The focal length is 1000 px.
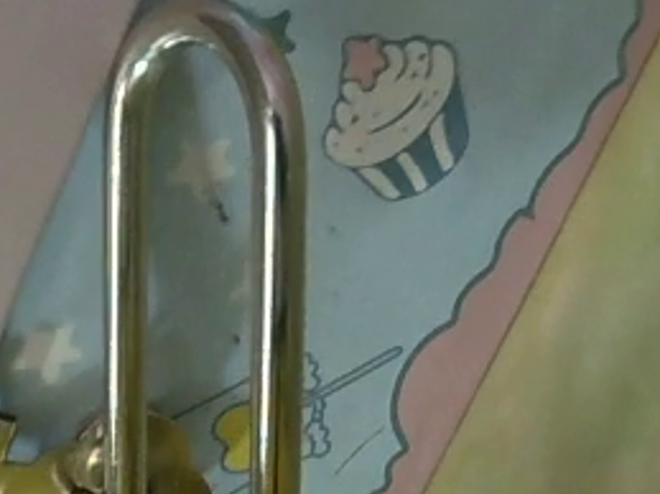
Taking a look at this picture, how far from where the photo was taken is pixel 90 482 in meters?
0.095

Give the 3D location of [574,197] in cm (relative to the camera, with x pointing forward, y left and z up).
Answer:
(12.2, -2.9, 0.6)

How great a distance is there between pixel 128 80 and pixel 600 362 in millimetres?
62

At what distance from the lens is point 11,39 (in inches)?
3.18

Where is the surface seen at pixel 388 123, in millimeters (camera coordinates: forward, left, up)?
(105, -6, 13)

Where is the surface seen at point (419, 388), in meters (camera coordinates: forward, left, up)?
(0.121, -0.011, -0.017)

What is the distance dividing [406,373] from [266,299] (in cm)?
4.8

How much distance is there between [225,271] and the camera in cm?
10.0

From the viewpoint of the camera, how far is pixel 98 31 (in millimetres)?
83

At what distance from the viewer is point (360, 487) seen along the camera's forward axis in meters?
0.122

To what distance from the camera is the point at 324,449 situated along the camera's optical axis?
0.116 metres

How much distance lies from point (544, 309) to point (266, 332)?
2.17 inches

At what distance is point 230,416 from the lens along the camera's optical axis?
108mm

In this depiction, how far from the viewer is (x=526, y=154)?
11.6 cm

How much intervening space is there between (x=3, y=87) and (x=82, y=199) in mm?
13

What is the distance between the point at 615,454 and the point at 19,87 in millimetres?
71

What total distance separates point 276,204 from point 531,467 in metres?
0.058

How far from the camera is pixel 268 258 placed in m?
0.074
